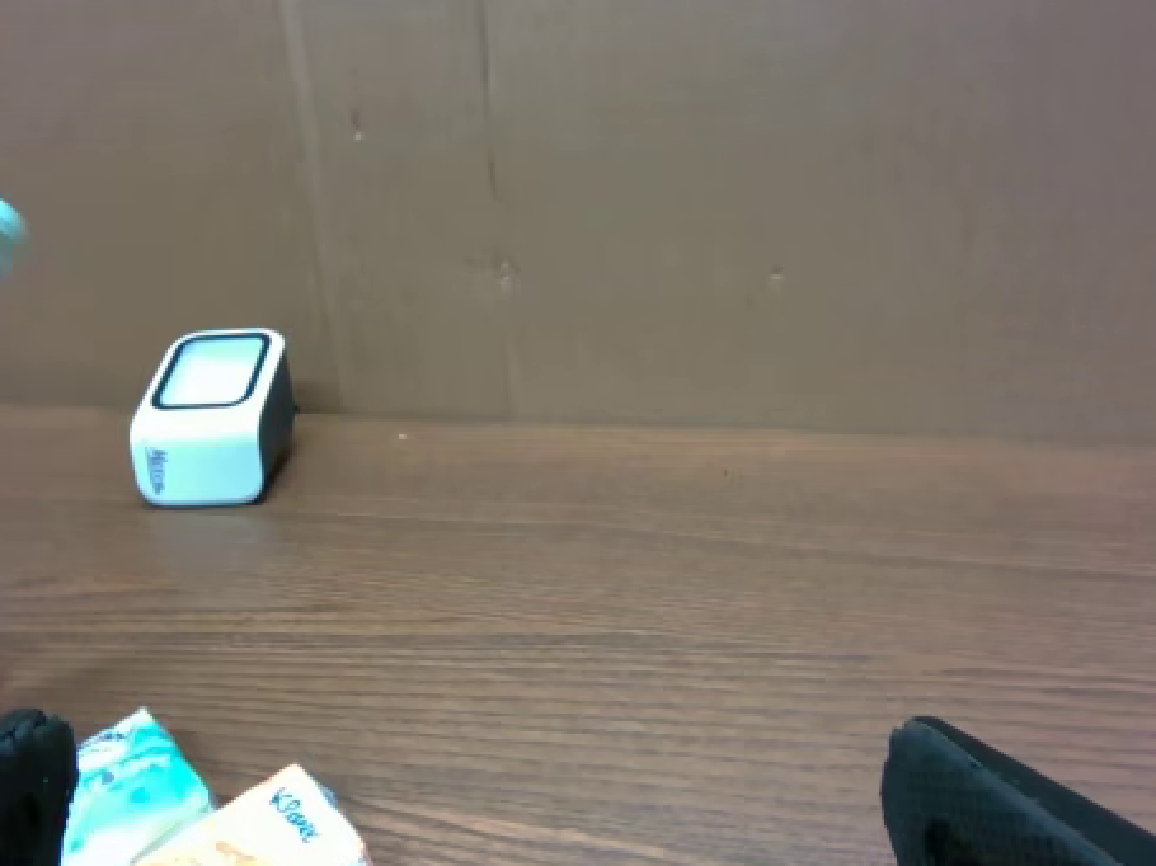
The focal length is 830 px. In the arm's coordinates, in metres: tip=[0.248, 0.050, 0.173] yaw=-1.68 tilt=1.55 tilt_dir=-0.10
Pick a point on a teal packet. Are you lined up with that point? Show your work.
Teal packet: pixel (141, 798)
Spot straight below the gripper: below the image
Gap right in the image ≈ -0.137 m
Gap up in the image ≈ 0.136 m
Image right, in the arm's axes = (cos(yaw), sin(yaw)) = (cos(-1.68), sin(-1.68)) = (-0.109, -0.994)
Image up, in the arm's axes = (-sin(yaw), cos(yaw)) = (0.994, -0.109)
Move = gap right × image right + gap up × image up = -0.137 × (-0.109, -0.994) + 0.136 × (0.994, -0.109) = (0.150, 0.121) m
New position = tip + move = (0.248, 0.050) + (0.150, 0.121) = (0.398, 0.171) m
Distance to move = √(0.150² + 0.121²) = 0.193 m
Lined up (within 0.02 m)? 0.193 ≥ 0.02, so no
